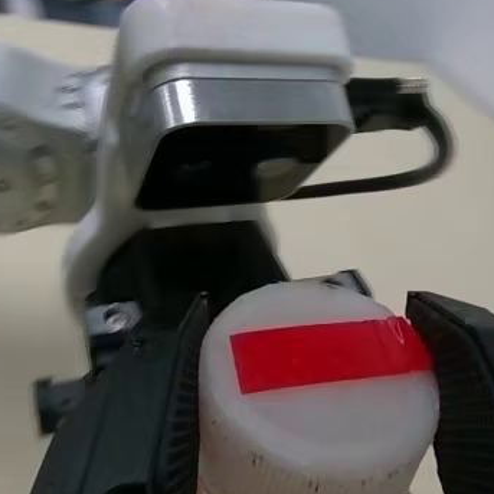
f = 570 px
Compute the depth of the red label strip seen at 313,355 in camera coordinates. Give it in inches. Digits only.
3
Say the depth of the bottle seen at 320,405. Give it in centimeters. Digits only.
8
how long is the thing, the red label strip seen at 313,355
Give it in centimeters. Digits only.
3
